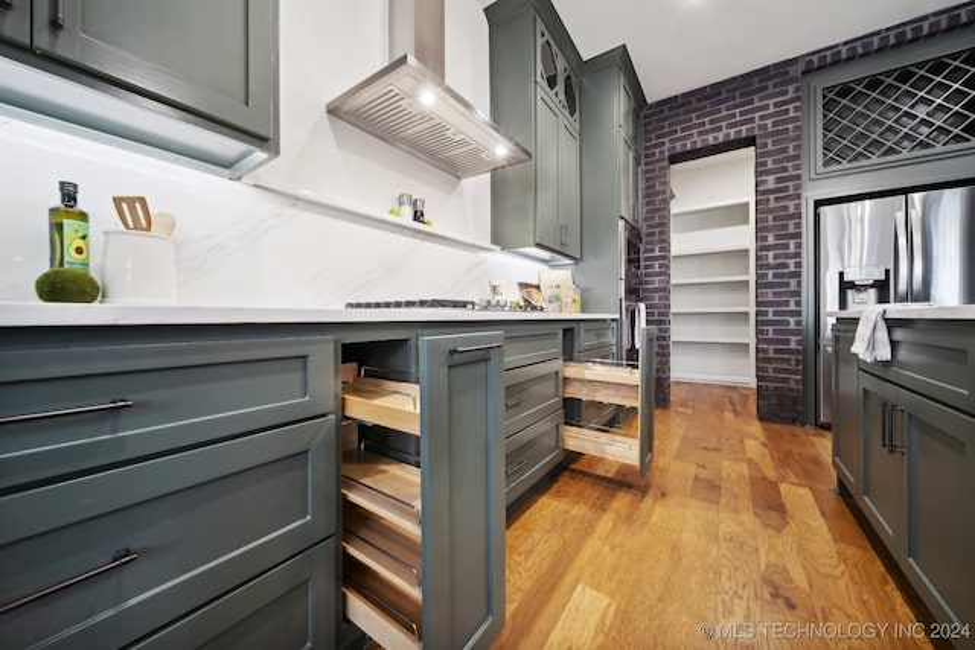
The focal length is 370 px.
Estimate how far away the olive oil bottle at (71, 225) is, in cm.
78.3
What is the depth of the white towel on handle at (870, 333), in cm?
121.8
